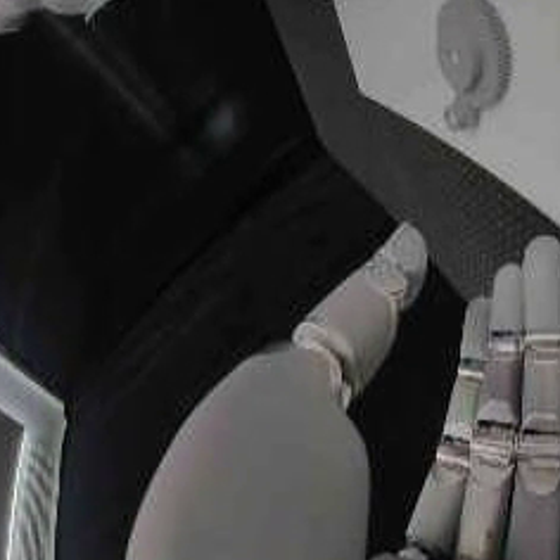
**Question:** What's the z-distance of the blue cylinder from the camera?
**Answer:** I can't spot any blue cylinder.

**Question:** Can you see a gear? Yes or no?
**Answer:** Yes.

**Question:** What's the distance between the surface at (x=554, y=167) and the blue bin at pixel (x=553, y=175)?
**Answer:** I don't see a blue bin.

